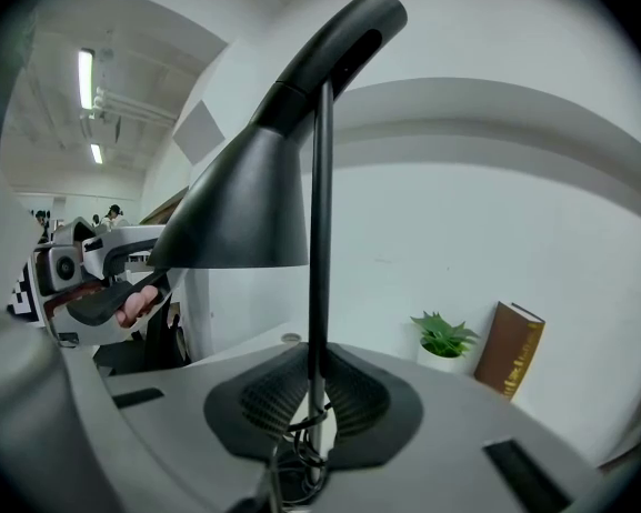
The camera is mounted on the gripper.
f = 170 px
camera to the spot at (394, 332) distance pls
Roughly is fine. 42 centimetres
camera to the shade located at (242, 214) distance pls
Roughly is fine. 9 centimetres
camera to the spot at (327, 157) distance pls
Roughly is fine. 10 centimetres
